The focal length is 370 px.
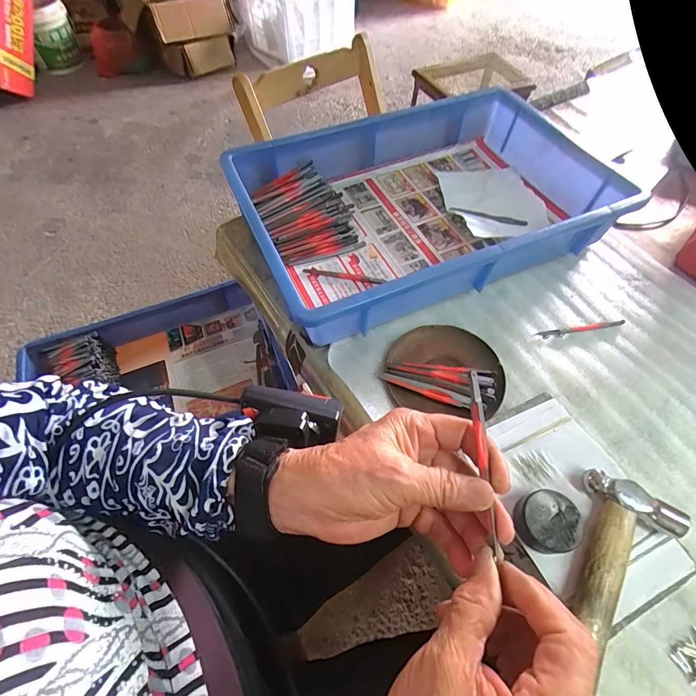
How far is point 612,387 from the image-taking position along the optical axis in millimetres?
374

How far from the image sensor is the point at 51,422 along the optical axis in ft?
0.79

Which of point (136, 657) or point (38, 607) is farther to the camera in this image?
point (136, 657)

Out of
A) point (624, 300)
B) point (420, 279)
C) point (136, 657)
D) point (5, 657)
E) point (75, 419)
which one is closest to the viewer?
point (5, 657)

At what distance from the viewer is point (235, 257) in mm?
477

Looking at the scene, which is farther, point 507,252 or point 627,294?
point 627,294

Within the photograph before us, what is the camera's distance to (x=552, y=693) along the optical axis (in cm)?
14.3

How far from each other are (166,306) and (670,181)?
2.807 feet

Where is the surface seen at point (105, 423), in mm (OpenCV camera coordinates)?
(-162, 50, 248)

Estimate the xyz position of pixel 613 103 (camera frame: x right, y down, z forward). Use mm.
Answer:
(491, -452, 685)

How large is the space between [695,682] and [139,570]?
39.7 centimetres

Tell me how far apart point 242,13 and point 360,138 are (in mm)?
1621

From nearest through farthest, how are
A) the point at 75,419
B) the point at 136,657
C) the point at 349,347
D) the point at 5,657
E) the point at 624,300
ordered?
the point at 5,657
the point at 136,657
the point at 75,419
the point at 349,347
the point at 624,300

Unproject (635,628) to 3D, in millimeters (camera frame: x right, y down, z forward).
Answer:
(213, 209, 275)

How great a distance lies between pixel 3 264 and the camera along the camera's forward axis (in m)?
1.22

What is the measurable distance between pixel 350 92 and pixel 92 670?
1942 millimetres

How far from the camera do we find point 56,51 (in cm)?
170.2

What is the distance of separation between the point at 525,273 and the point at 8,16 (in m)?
2.56

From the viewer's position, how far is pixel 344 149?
0.51 meters

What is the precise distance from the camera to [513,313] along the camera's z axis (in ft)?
1.39

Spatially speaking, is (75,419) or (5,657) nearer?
(5,657)

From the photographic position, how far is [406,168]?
55.9 cm

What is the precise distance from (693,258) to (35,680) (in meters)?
0.68
